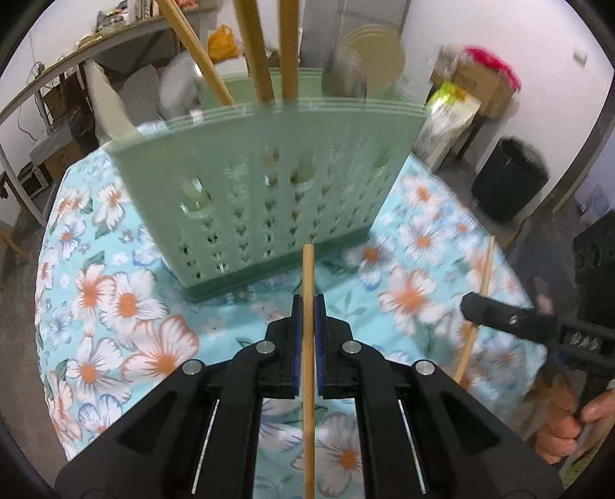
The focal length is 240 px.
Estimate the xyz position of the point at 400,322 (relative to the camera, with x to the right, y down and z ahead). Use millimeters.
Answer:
(78, 67, 183)

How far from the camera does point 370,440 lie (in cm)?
4.1

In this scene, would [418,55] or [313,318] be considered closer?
[313,318]

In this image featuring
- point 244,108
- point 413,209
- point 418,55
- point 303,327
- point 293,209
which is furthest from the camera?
point 418,55

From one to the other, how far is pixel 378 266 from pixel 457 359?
0.12 metres

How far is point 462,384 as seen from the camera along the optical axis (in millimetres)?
152

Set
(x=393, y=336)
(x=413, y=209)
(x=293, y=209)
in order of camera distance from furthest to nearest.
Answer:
(x=413, y=209) > (x=393, y=336) > (x=293, y=209)

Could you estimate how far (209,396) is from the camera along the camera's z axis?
6.1cm

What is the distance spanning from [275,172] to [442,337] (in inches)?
7.63

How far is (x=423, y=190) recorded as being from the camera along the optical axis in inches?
10.86

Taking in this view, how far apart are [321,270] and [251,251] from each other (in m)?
0.07

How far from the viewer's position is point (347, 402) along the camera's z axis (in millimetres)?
141

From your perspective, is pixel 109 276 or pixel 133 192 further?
pixel 109 276

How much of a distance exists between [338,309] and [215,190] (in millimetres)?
129

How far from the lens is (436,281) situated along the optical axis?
0.21 m

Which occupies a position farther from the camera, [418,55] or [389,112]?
[418,55]

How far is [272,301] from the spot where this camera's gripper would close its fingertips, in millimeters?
56

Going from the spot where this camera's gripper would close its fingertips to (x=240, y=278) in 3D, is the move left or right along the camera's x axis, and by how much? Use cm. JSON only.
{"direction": "left", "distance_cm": 5.3}

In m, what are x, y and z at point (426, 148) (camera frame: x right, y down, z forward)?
(0.675, -0.552, 1.158)

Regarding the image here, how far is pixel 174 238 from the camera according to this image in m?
0.12

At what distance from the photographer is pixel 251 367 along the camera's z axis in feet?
0.22

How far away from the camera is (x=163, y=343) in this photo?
0.436 feet

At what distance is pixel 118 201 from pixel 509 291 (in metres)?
0.48

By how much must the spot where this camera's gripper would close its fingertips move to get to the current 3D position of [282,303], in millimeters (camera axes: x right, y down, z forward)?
(-20, 11, 48)

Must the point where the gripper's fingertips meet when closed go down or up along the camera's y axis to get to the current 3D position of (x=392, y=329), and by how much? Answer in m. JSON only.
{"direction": "down", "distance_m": 0.036}

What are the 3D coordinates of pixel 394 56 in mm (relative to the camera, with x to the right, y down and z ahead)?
(56, -124, 112)

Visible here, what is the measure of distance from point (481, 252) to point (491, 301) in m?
0.17
